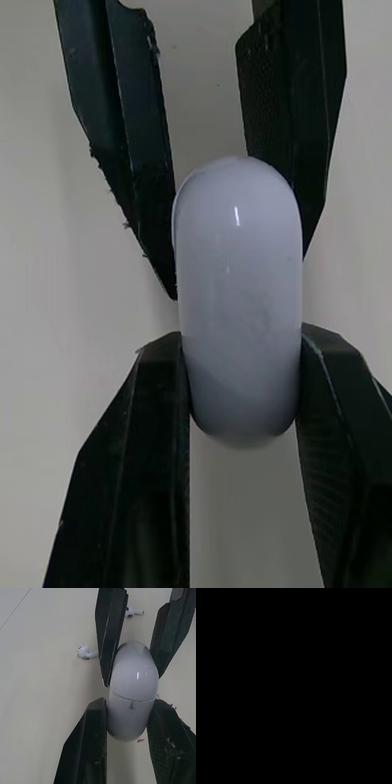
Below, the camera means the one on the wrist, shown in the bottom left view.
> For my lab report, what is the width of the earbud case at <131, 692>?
20 mm
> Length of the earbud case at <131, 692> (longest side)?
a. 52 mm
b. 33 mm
a
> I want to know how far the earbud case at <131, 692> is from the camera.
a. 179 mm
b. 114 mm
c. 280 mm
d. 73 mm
d
